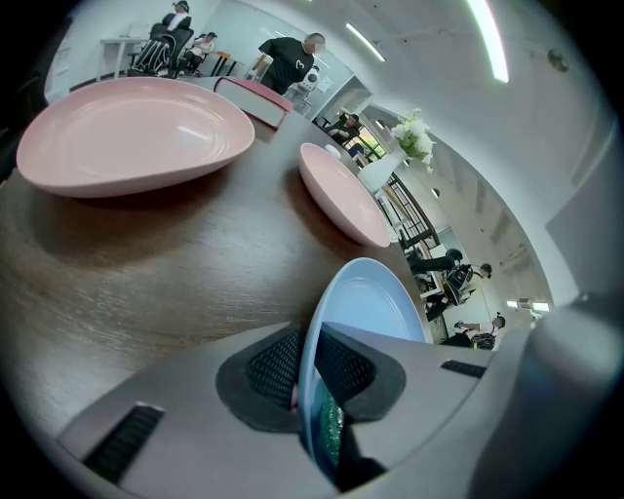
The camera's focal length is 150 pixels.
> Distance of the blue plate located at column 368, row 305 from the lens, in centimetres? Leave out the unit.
16.3
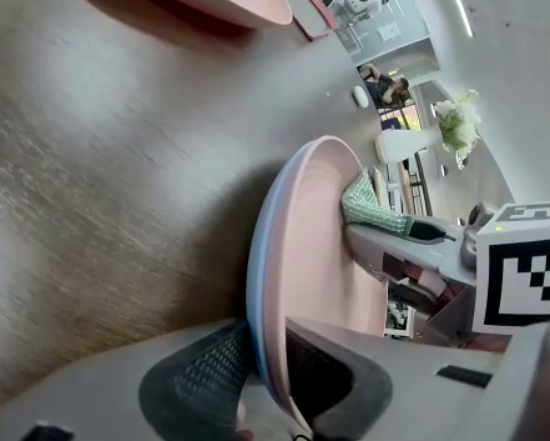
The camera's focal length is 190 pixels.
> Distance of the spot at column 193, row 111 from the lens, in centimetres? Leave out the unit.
10.3
